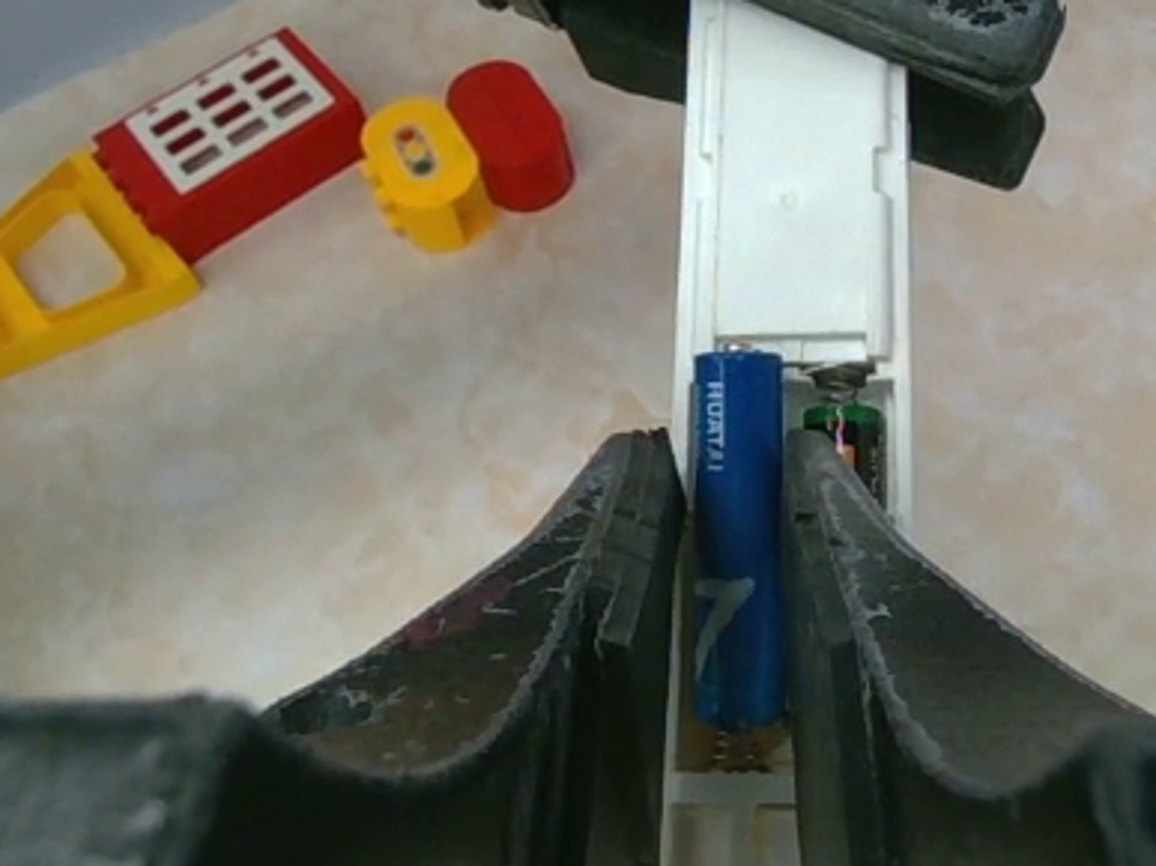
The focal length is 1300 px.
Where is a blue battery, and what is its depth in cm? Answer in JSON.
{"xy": [742, 634], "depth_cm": 14.2}
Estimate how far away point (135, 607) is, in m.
0.453
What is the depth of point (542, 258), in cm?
53.4
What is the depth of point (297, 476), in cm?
48.0
